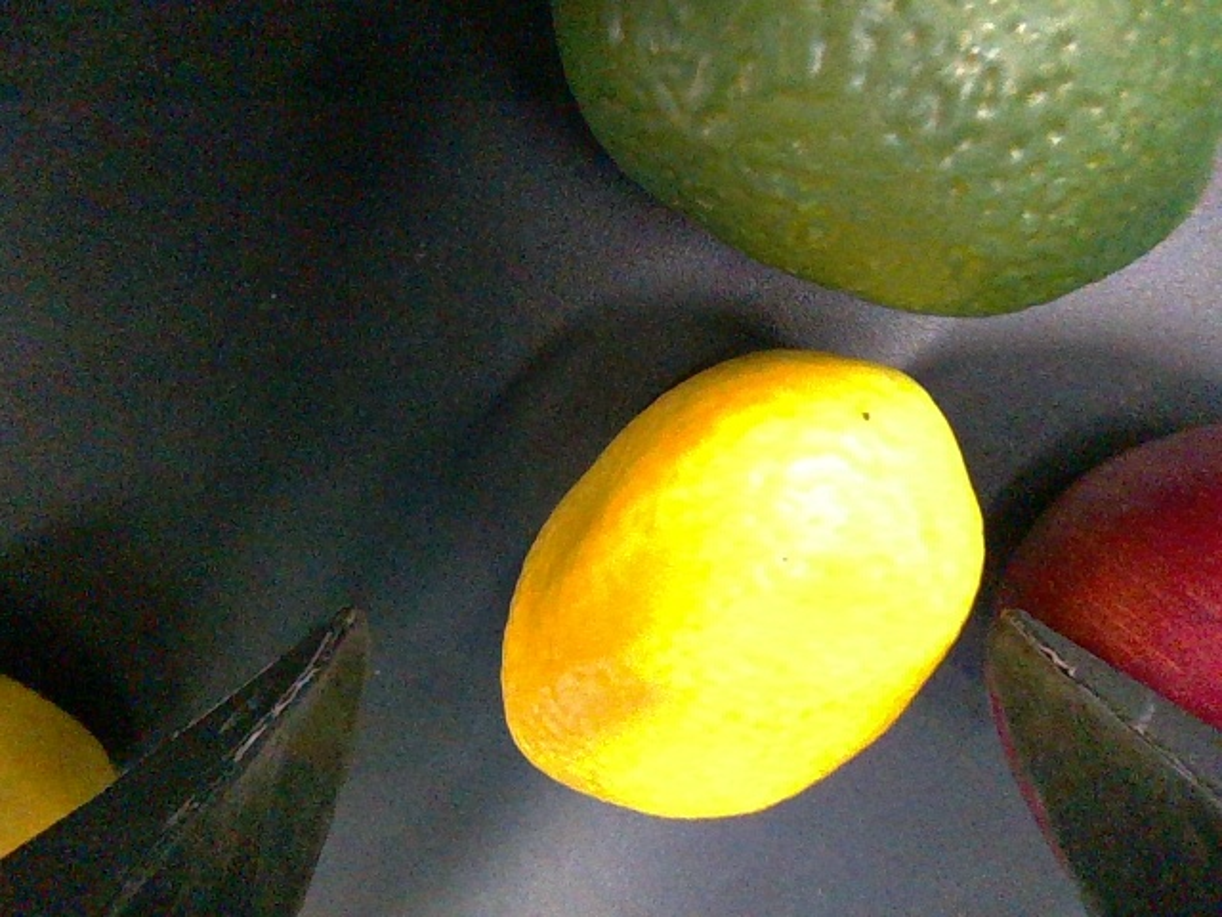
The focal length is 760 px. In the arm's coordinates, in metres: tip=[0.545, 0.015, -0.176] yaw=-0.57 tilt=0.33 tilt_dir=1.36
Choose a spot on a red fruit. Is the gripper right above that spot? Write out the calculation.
Red fruit: at (1127, 574)
Where the gripper would land: (671, 638)
Error right in the picture ≈ 0.058 m
Error up in the picture ≈ 0.011 m
Picture right, in the arm's axes = (cos(yaw), sin(yaw)) = (cos(-0.57), sin(-0.57)) = (0.842, -0.540)
Picture up, in the arm's axes = (-sin(yaw), cos(yaw)) = (0.540, 0.842)
Move = error right · picture right + error up · picture up = 0.058 · (0.842, -0.540) + 0.011 · (0.540, 0.842) = (0.055, -0.022) m
Goal = tip + move = (0.545, 0.015) + (0.055, -0.022) = (0.600, -0.007) m
Length of the move = √(0.055² + (-0.022)²) = 0.059 m
Lined up (within 0.02 m)? 0.059 ≥ 0.02, so no
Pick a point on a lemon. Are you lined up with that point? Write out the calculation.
Lemon: at (745, 583)
Where the gripper would land: (671, 638)
Error right in the picture ≈ 0.009 m
Error up in the picture ≈ 0.010 m
Picture right, in the arm's axes = (cos(yaw), sin(yaw)) = (cos(-0.57), sin(-0.57)) = (0.842, -0.540)
Picture up, in the arm's axes = (-sin(yaw), cos(yaw)) = (0.540, 0.842)
Move = error right · picture right + error up · picture up = 0.009 · (0.842, -0.540) + 0.010 · (0.540, 0.842) = (0.013, 0.004) m
Goal = tip + move = (0.545, 0.015) + (0.013, 0.004) = (0.558, 0.019) m
Length of the move = √(0.013² + 0.004²) = 0.014 m
Lined up (within 0.02 m)? 0.014 < 0.02, so yes
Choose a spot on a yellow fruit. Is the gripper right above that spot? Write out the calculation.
Yellow fruit: at (39, 765)
Where the gripper would land: (671, 638)
Error right in the picture ≈ -0.114 m
Error up in the picture ≈ -0.041 m
Picture right, in the arm's axes = (cos(yaw), sin(yaw)) = (cos(-0.57), sin(-0.57)) = (0.842, -0.540)
Picture up, in the arm's axes = (-sin(yaw), cos(yaw)) = (0.540, 0.842)
Move = error right · picture right + error up · picture up = -0.114 · (0.842, -0.540) + (-0.041) · (0.540, 0.842) = (-0.118, 0.027) m
Goal = tip + move = (0.545, 0.015) + (-0.118, 0.027) = (0.427, 0.042) m
Length of the move = √((-0.118)² + 0.027²) = 0.121 m
Lined up (within 0.02 m)? 0.121 ≥ 0.02, so no
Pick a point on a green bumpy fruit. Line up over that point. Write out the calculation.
Green bumpy fruit: at (898, 134)
Where the gripper would land: (671, 638)
Error right in the picture ≈ 0.020 m
Error up in the picture ≈ 0.059 m
Picture right, in the arm's axes = (cos(yaw), sin(yaw)) = (cos(-0.57), sin(-0.57)) = (0.842, -0.540)
Picture up, in the arm's axes = (-sin(yaw), cos(yaw)) = (0.540, 0.842)
Move = error right · picture right + error up · picture up = 0.020 · (0.842, -0.540) + 0.059 · (0.540, 0.842) = (0.049, 0.039) m
Goal = tip + move = (0.545, 0.015) + (0.049, 0.039) = (0.594, 0.054) m
Length of the move = √(0.049² + 0.039²) = 0.063 m
Lined up before the move (within 0.02 m)? 0.063 ≥ 0.02, so no
